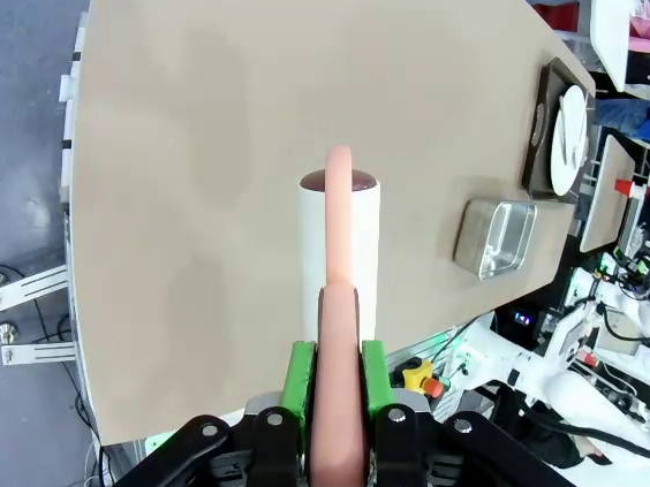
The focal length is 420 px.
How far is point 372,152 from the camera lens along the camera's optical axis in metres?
0.445

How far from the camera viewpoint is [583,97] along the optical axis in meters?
0.824

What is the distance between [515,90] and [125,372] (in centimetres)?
68.6

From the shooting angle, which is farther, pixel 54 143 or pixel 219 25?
pixel 54 143

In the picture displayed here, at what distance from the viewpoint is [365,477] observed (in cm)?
10.5

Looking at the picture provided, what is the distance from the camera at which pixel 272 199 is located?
0.378 metres

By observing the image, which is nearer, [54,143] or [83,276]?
[83,276]

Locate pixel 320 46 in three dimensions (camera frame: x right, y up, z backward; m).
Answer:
(-0.004, 0.182, -0.357)

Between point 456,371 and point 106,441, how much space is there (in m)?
0.976

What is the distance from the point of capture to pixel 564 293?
1818 mm

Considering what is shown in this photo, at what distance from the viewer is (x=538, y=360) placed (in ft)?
3.240

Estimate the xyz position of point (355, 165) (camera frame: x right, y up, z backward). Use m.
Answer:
(0.032, 0.083, -0.435)

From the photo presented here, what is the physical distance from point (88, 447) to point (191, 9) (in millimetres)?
1467

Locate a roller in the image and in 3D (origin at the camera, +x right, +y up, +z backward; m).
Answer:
(311, 237), at (-0.006, 0.003, -0.203)

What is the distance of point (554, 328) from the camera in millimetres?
1908

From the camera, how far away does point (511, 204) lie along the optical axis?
629mm

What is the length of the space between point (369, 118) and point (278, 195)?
5.22 inches

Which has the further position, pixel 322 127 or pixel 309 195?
pixel 322 127
